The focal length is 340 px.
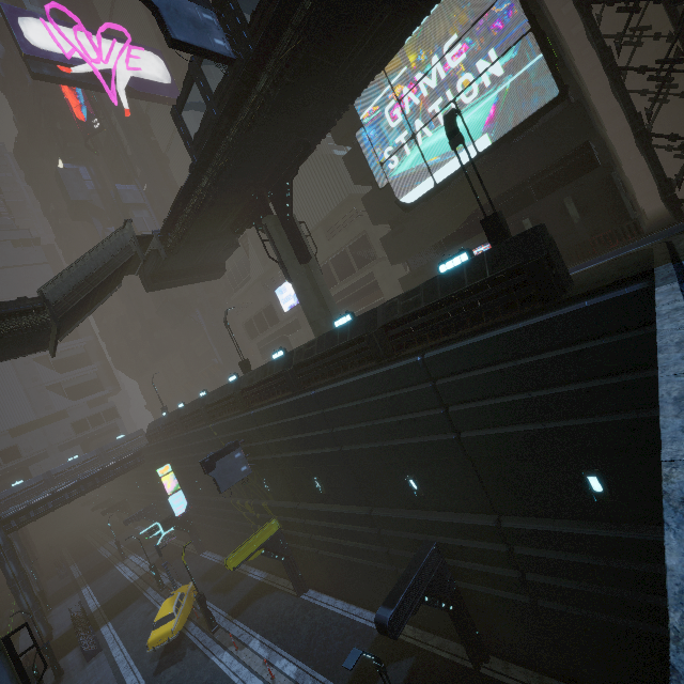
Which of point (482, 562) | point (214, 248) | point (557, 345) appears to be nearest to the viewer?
point (557, 345)

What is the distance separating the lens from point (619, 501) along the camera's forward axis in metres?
8.82

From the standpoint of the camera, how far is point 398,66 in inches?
741

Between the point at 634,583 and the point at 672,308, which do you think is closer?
the point at 672,308

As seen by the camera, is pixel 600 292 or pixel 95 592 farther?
pixel 95 592

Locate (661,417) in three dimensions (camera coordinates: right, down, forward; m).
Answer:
(2.13, 0.50, 2.28)

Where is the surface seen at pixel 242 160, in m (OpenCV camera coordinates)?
(-4.73, -8.57, 16.17)

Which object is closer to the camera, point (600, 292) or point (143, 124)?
point (600, 292)

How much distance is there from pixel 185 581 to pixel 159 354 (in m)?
39.1

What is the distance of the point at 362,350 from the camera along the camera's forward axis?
1377 centimetres

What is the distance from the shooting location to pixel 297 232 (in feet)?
60.2

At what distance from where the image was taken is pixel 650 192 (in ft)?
148

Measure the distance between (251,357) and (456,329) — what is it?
45061 mm

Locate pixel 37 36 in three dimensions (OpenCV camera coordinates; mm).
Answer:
(-27339, -27435, 30750)

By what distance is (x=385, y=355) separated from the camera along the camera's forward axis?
41.8ft

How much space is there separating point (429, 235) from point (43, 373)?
260ft

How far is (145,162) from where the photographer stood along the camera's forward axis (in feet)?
168

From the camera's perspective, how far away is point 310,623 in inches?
745

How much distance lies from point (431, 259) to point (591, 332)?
15628 mm

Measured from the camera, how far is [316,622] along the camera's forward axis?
18781mm

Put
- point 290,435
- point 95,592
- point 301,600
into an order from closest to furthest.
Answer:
point 290,435, point 301,600, point 95,592

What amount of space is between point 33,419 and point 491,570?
8115 centimetres

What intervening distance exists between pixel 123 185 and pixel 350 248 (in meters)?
41.6
